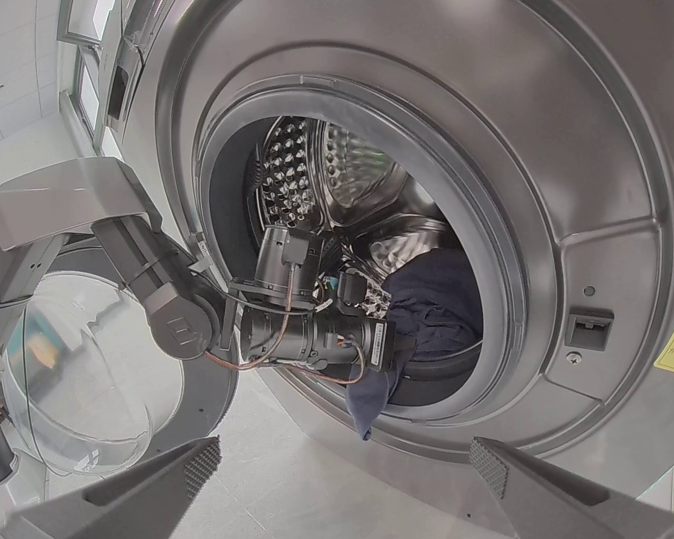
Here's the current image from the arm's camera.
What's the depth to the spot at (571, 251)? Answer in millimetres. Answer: 96 millimetres
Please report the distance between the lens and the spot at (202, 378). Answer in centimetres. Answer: 35.8 centimetres
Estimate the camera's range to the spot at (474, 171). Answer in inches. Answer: 4.3 inches
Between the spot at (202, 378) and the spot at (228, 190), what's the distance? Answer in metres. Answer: 0.273 metres
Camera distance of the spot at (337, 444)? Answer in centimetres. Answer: 48.4 centimetres
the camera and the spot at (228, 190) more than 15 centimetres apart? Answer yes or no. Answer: yes
